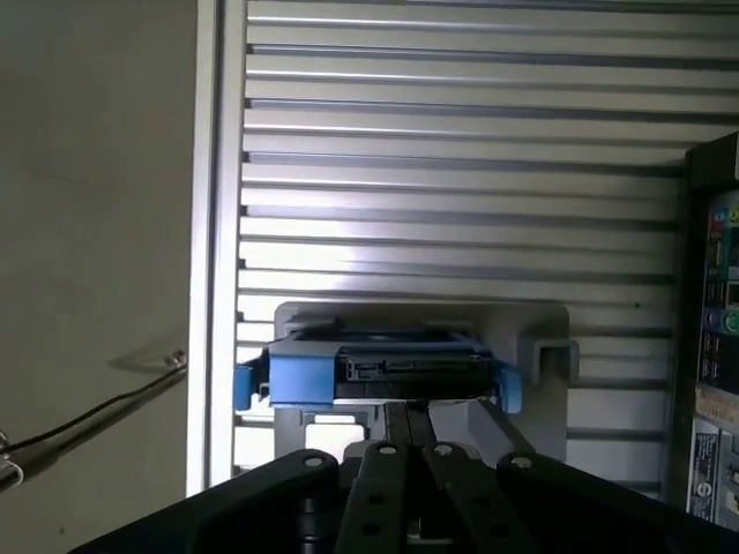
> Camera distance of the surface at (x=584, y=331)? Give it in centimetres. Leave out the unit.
33.9
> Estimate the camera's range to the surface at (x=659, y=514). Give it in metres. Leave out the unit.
0.079
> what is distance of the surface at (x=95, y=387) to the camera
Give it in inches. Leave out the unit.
46.4
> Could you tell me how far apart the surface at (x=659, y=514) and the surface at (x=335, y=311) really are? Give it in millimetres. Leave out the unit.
272
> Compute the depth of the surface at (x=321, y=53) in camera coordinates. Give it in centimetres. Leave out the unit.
33.6
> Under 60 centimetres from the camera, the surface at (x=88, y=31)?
no
